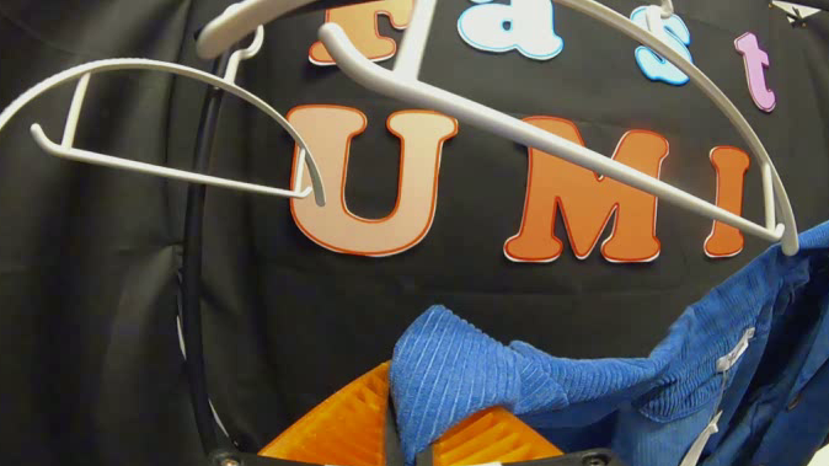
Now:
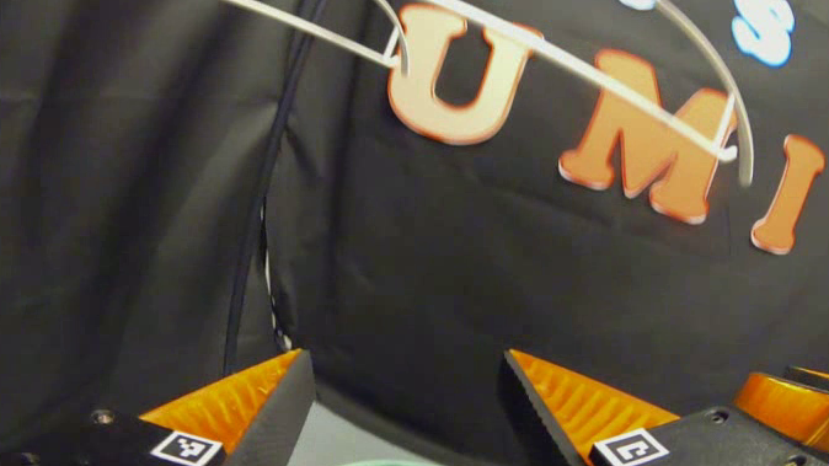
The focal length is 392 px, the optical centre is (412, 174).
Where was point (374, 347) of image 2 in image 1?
out of view
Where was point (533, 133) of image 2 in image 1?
[466, 225]
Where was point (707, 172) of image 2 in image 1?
[650, 210]
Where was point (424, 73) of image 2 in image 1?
[333, 186]
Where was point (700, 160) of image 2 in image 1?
[641, 202]
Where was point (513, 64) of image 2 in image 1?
[429, 155]
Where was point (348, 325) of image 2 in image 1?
hidden
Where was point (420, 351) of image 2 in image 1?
hidden
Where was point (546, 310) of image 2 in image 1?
hidden
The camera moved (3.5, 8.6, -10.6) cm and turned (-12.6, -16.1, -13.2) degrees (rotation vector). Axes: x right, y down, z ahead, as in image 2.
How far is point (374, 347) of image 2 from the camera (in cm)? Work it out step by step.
Match in image 1: out of view, so can't triangulate
Depth by eye ~ 95.0 cm
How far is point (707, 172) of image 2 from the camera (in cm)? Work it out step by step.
Match in image 1: (650, 210)
Lens distortion: too large to triangulate
Depth by eye ~ 67.5 cm
